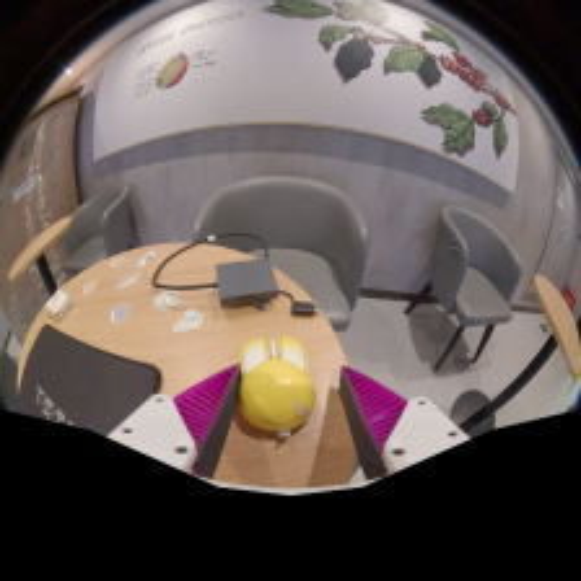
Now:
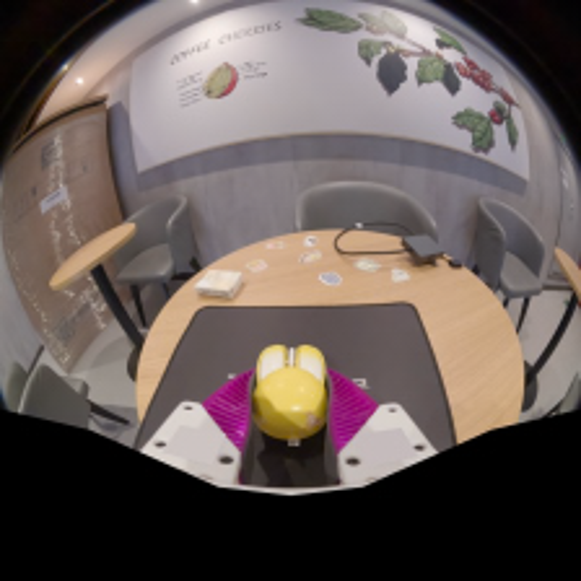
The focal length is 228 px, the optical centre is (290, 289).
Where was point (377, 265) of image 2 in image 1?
[175, 302]
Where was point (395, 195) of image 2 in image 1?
[329, 195]
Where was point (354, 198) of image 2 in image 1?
[281, 196]
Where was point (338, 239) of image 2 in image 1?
[170, 259]
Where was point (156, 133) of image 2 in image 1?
[112, 123]
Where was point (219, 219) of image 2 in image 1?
[157, 210]
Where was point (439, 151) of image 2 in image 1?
[399, 149]
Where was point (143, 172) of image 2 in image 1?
[98, 161]
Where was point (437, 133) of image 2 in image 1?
[399, 128]
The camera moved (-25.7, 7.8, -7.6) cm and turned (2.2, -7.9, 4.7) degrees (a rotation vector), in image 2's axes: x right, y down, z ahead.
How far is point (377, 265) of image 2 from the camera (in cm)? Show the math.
Same point in image 1: (175, 302)
Lens distortion: too large to triangulate
Estimated depth ≈ 36.7 cm
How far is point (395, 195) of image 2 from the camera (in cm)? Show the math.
Same point in image 1: (329, 195)
Lens distortion: too large to triangulate
Estimated depth ≈ 95.6 cm
